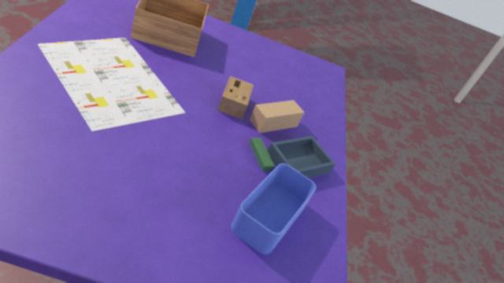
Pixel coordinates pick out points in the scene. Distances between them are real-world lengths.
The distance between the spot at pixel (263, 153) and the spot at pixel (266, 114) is 10.2 cm.
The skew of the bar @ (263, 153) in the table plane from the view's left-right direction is 70°.
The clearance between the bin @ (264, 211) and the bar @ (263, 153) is 3.3 cm.
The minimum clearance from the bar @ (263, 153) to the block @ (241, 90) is 7.7 cm.
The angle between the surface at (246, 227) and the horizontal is 90°.
